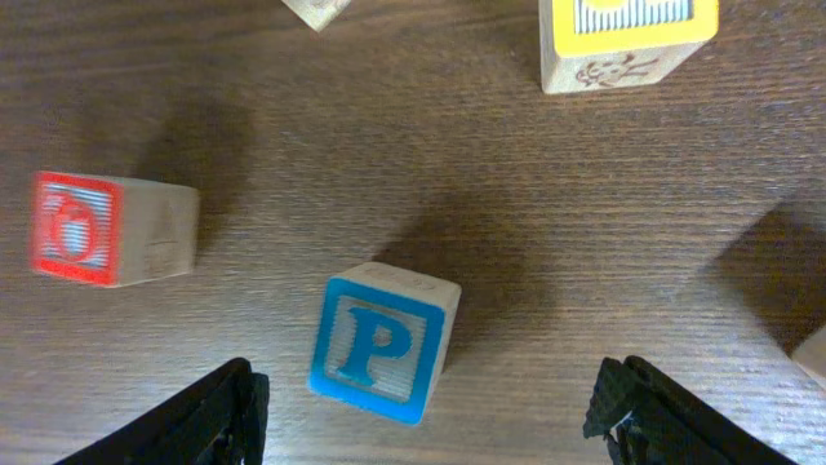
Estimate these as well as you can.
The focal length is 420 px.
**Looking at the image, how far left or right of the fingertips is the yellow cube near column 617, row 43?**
right: 4.6 centimetres

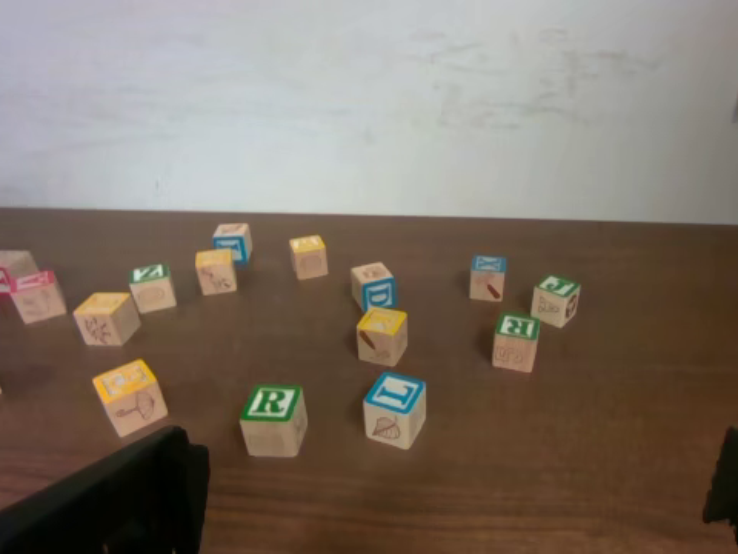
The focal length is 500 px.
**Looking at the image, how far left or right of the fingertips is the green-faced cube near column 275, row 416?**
left: 9.6 centimetres

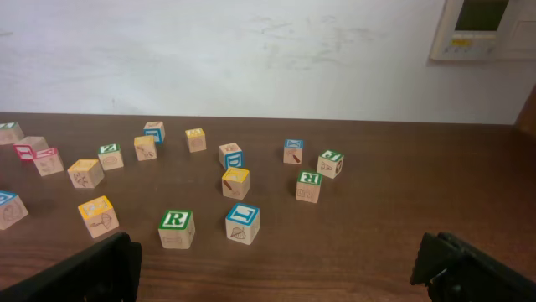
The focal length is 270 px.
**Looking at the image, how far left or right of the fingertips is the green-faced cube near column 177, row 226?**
left: 9.6 centimetres

